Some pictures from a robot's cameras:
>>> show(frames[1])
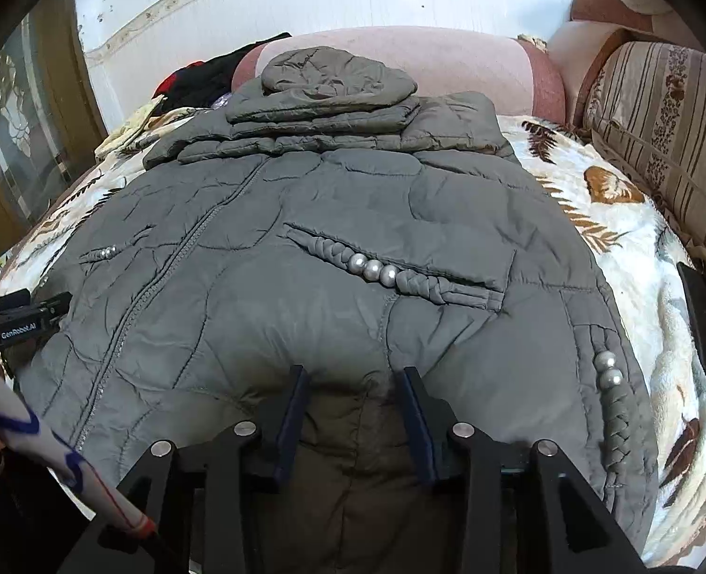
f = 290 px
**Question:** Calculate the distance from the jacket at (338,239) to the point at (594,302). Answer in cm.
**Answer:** 15.0

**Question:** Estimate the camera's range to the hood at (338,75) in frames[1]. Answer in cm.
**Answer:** 30.2

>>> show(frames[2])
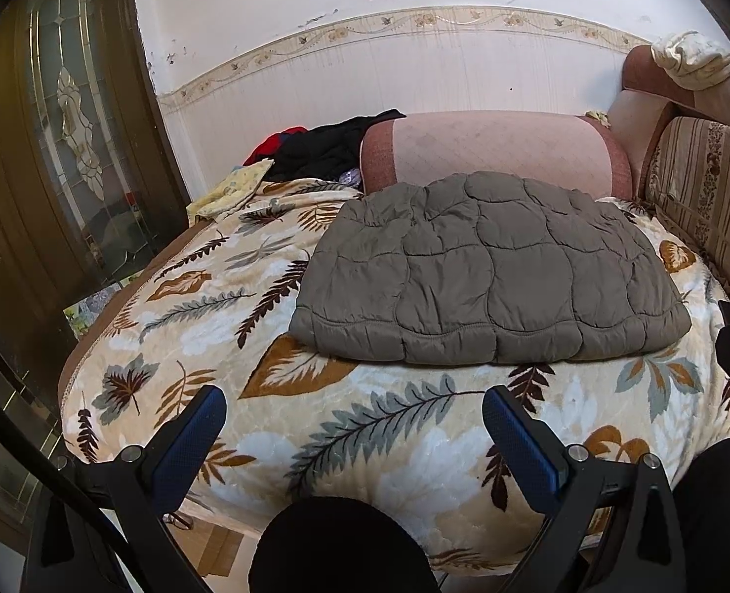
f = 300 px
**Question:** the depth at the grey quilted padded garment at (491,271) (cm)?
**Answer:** 31.1

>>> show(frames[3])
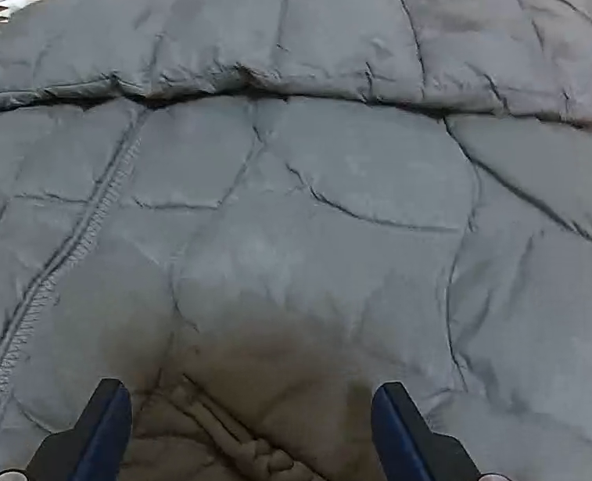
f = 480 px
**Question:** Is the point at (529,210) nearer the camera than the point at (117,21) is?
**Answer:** yes

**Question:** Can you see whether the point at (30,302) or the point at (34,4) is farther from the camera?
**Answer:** point at (34,4)

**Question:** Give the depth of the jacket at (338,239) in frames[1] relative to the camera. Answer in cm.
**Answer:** 16.7

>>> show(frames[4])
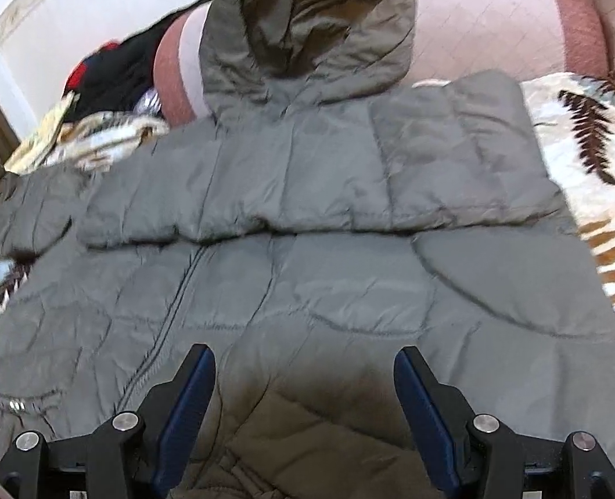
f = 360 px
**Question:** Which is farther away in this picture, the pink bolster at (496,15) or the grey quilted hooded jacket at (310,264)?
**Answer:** pink bolster

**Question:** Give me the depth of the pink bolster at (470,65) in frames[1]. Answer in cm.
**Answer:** 43.9

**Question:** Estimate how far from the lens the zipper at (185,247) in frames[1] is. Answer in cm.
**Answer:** 17.5

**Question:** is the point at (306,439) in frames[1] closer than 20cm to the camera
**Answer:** yes

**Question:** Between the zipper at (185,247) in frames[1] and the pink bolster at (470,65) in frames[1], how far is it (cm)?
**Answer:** 63.0

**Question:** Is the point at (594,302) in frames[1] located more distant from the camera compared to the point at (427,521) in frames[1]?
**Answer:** yes

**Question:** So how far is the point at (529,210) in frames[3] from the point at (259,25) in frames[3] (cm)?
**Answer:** 16.8

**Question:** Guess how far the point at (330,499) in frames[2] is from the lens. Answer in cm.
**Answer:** 22.2

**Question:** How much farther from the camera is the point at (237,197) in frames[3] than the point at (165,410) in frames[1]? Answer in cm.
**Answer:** 10.0

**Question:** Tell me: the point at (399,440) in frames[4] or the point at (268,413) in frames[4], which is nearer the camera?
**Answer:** point at (399,440) in frames[4]

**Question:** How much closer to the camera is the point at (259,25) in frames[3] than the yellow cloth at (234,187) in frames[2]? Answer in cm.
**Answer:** 66.5

